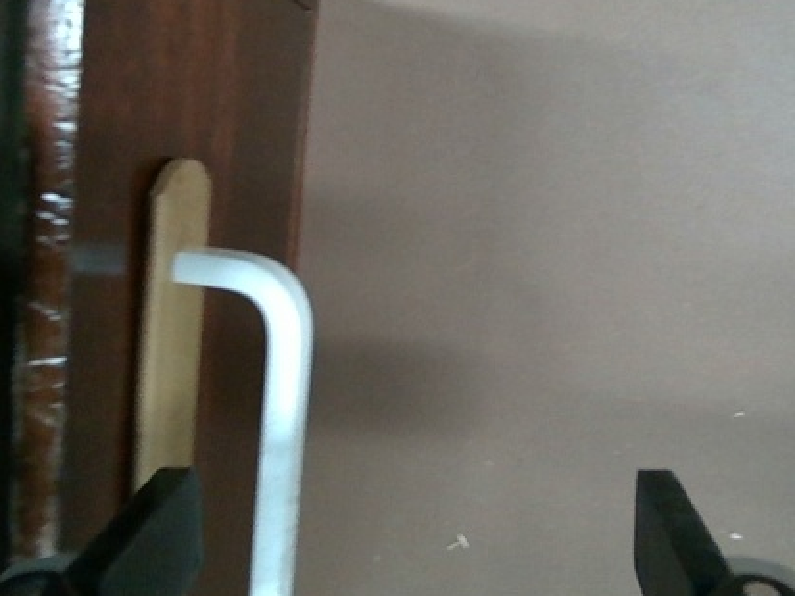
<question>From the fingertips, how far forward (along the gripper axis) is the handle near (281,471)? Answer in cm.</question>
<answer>0.6 centimeters</answer>
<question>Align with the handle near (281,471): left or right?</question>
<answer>left</answer>
